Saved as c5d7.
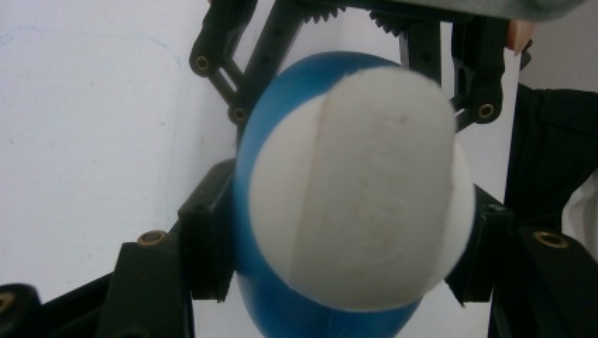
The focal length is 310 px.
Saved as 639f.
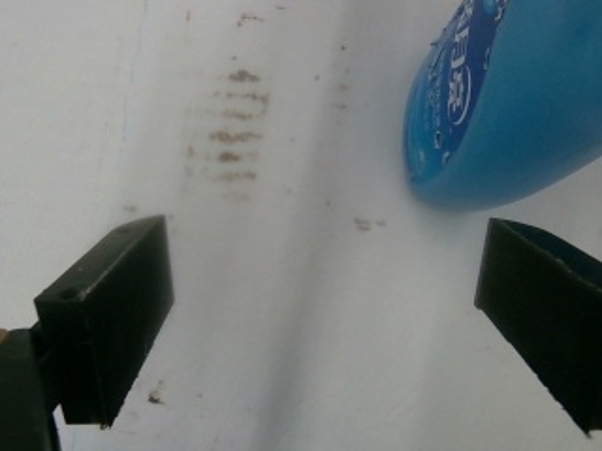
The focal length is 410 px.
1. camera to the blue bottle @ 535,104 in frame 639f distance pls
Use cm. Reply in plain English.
The camera is 10.3 centimetres from the blue bottle @ 535,104 in frame 639f.
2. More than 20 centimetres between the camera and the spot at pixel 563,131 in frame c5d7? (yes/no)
yes
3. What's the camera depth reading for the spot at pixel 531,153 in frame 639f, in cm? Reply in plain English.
About 11.9 centimetres.
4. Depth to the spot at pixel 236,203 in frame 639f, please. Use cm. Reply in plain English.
Somewhere near 21.9 centimetres.
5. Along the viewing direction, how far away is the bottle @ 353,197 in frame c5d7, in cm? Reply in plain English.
The depth is 6.1 centimetres.
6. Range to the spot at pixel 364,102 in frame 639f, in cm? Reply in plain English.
Maybe 22.2 centimetres.
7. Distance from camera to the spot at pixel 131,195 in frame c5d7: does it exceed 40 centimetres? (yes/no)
no
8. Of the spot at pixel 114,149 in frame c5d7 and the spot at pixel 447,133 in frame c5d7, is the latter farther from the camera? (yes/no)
no
